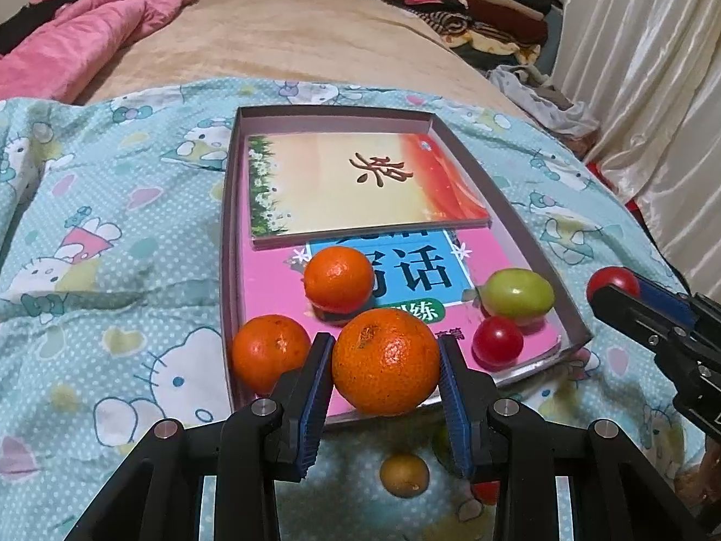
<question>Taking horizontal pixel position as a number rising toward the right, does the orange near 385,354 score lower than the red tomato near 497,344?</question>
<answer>yes</answer>
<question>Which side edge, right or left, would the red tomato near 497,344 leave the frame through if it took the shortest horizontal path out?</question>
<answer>right</answer>
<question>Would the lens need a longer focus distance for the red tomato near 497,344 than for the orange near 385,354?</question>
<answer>yes</answer>
